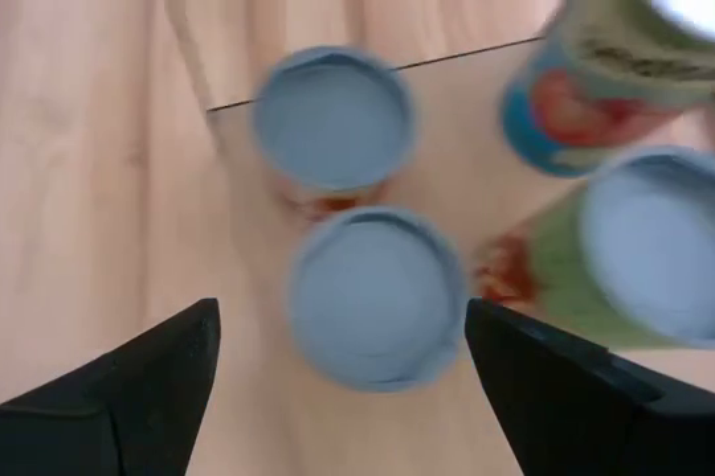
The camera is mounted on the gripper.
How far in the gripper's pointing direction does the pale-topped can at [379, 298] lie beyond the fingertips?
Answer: 1.5 inches.
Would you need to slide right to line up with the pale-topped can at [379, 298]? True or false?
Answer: True.
